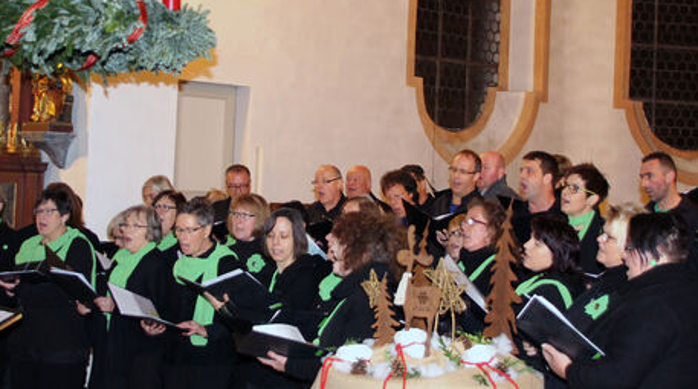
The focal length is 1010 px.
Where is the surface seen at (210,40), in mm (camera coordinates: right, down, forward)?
(-544, -603, 3942)

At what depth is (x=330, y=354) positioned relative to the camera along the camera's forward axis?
13.1 ft

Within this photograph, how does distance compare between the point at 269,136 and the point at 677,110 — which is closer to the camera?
the point at 269,136

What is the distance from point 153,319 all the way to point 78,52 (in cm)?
137

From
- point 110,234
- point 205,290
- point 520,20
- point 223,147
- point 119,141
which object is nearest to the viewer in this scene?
point 205,290

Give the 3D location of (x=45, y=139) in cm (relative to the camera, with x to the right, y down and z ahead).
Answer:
(-219, -40, 723)

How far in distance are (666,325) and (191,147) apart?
6.89 meters

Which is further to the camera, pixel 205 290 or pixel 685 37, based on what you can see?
pixel 685 37

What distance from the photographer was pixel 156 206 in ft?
19.8

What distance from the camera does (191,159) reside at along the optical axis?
976 cm

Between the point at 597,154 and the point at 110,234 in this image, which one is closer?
the point at 110,234

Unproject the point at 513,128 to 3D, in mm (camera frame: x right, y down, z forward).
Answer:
(1855, -738, 11411)

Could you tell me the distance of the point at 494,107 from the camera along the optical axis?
11552 millimetres

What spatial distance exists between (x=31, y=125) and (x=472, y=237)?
12.6 ft

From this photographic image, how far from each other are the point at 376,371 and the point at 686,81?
9897 mm

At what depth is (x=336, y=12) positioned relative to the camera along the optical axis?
1031 cm

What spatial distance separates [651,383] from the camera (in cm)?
349

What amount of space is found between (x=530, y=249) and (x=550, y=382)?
548 mm

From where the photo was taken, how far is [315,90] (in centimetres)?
1023

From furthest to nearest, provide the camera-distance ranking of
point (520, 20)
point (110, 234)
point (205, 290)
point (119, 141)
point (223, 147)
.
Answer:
point (520, 20) → point (223, 147) → point (119, 141) → point (110, 234) → point (205, 290)

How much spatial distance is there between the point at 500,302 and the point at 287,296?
3.88 ft

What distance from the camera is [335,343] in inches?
162

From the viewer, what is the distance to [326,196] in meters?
7.39
